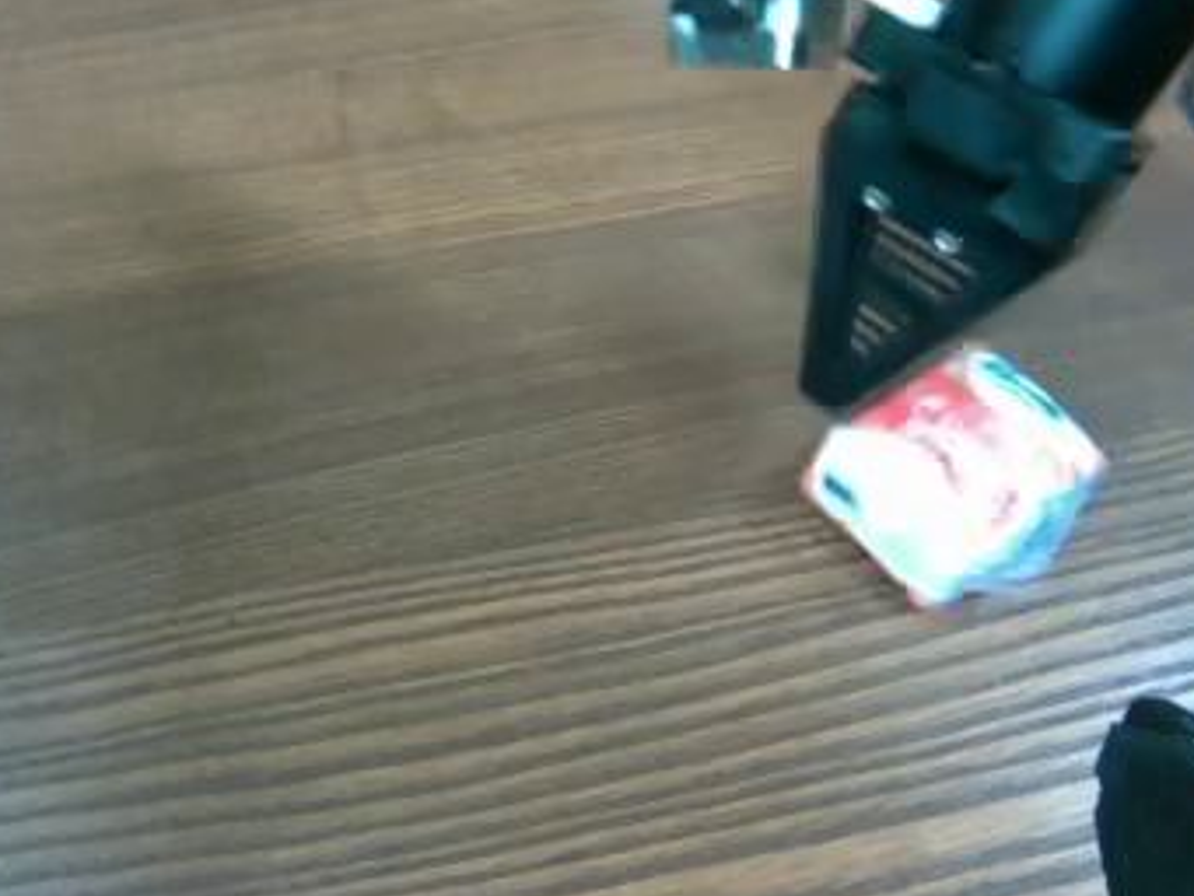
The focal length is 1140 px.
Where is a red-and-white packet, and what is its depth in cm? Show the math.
Position in the image: (961, 477)
Opposite edges: (877, 562), (1042, 390)
Apparent span = √((1042 - 877)² + (562 - 390)²) = 238 px
Physical span ≈ 6.8 cm
Depth = focal length × physical span / apparent span = 1140 × 6.8 / 238 = 32.6 cm
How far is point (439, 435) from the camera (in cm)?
35.0
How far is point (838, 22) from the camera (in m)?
0.308
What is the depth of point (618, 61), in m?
0.465
